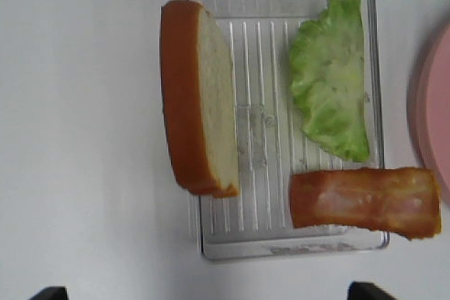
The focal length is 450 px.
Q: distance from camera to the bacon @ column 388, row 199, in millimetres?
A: 307
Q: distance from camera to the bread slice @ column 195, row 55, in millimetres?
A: 220
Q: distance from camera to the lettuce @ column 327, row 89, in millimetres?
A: 309
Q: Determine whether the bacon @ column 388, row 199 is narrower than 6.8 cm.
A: yes
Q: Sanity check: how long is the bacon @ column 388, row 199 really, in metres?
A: 0.106
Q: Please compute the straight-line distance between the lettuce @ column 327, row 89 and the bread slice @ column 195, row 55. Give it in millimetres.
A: 125
